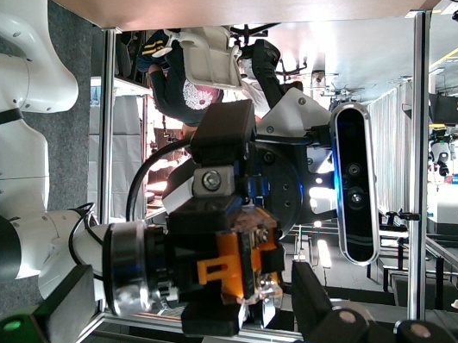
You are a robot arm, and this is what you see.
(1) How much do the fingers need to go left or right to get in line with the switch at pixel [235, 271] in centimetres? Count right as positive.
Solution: 2.1
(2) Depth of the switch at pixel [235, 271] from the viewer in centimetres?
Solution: 18.5
